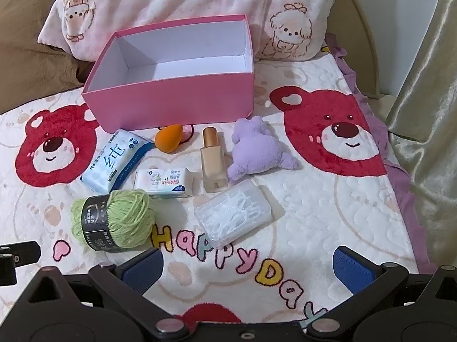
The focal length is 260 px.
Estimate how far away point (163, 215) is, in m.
0.333
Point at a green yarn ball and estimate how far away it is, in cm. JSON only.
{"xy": [129, 212], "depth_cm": 27.0}
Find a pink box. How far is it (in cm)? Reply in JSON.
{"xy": [182, 81], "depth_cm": 33.9}
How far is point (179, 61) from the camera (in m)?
0.486
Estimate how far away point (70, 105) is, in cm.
44.8
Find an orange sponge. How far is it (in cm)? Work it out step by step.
Pixel: (166, 140)
Endpoints: (154, 138), (181, 138)
Span in the image = 181 - 154 = 27 px
True span ≈ 4.0 cm
Depth = focal length * true span / span in the image = 260 * 4.0 / 27 = 38.5 cm
